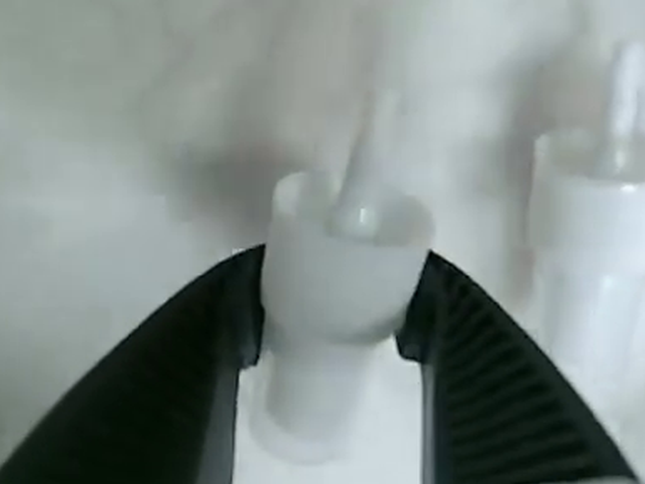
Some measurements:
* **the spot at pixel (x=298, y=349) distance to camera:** 12.6 cm
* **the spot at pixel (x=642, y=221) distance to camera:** 12.2 cm
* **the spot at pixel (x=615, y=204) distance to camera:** 12.0 cm
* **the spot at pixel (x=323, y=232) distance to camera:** 11.5 cm
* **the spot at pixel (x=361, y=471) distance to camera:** 16.5 cm
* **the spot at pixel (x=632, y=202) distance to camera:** 12.0 cm
